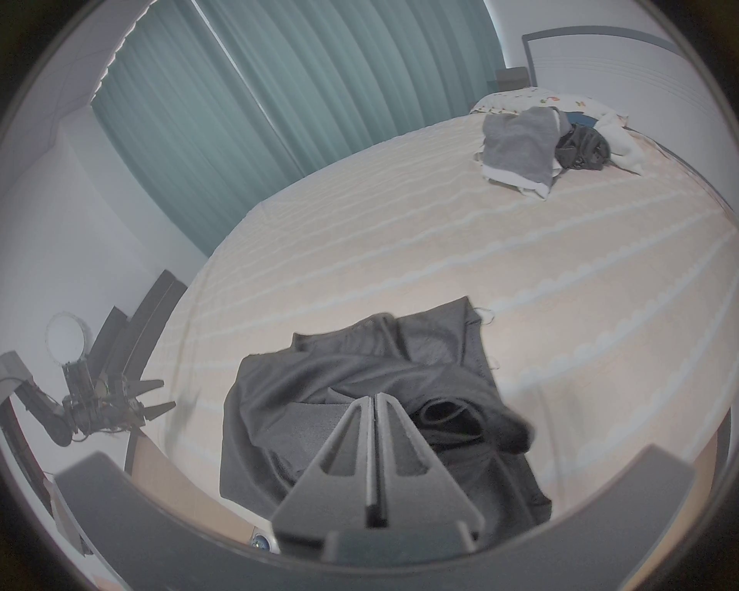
[INFO] estimated depth of the surface at (x=253, y=130): 1.099 meters
[INFO] the surface at (x=266, y=123) range from camera: 1.075 meters
[INFO] the surface at (x=461, y=351) distance to camera: 0.158 meters
[INFO] the surface at (x=370, y=209) to the surface at (x=457, y=205) dist: 0.188 meters
[INFO] est. distance the surface at (x=266, y=123) to the surface at (x=461, y=351): 1.809 meters
[INFO] depth to the surface at (x=457, y=205): 0.306 meters
